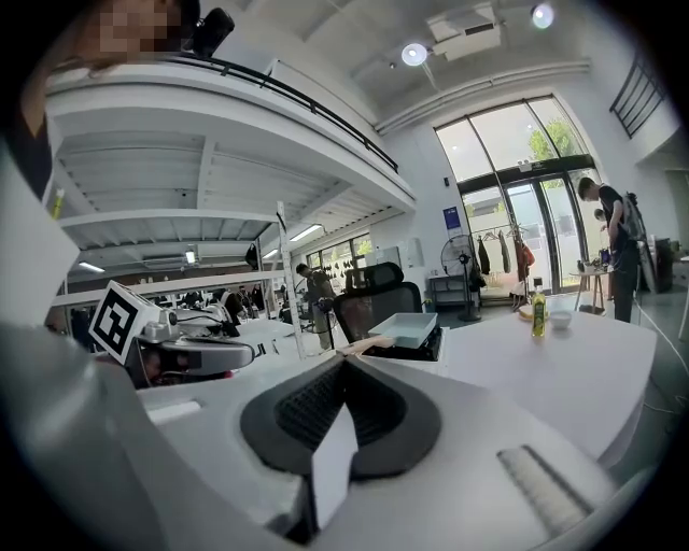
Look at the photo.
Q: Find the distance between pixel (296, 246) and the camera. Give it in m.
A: 5.01
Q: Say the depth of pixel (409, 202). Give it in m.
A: 3.20
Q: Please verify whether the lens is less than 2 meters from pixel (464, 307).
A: No.
